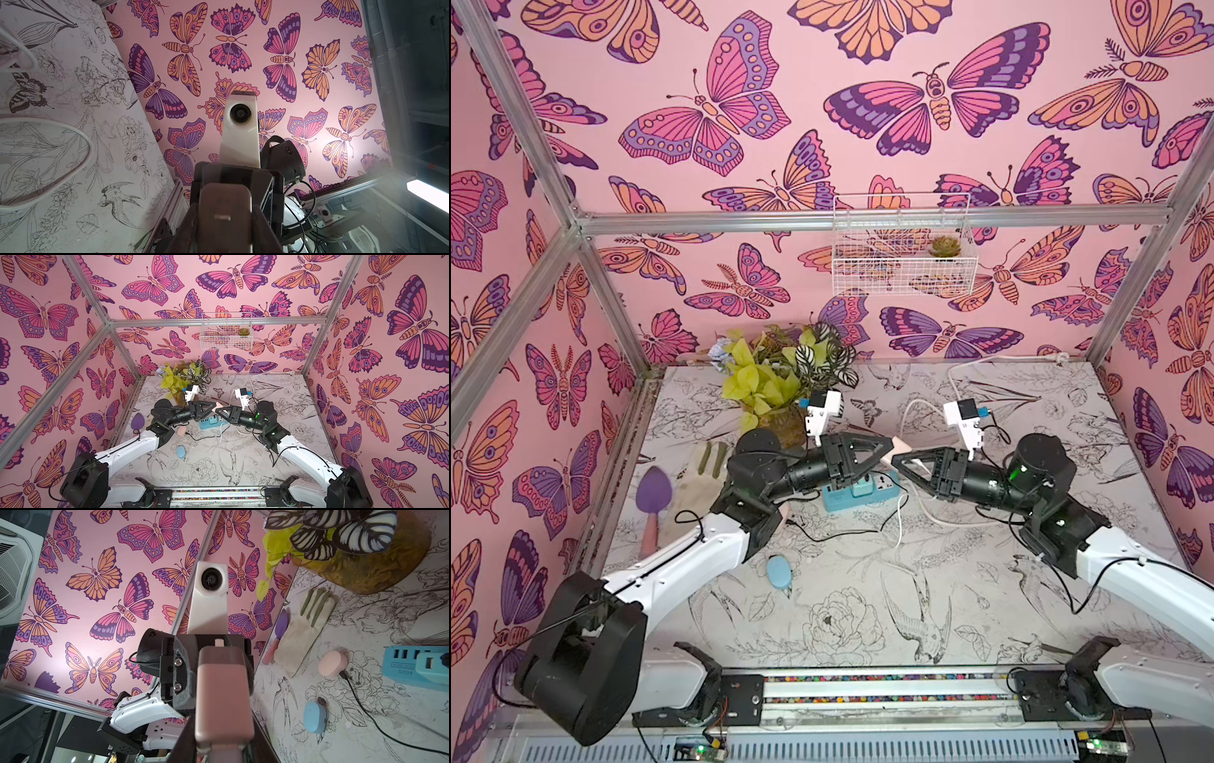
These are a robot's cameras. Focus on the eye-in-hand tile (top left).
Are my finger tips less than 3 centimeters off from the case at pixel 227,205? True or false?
true
